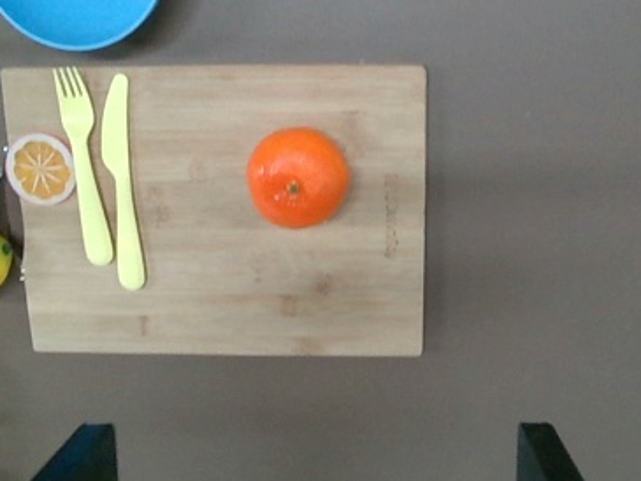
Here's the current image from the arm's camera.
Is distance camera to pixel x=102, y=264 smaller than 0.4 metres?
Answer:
no
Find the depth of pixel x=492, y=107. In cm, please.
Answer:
52.3 centimetres
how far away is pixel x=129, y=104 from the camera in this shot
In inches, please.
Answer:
21.0 inches
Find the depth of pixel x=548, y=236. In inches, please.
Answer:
21.6 inches
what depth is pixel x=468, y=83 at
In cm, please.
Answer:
51.9 centimetres
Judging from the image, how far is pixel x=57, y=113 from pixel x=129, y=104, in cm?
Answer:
5.8 centimetres
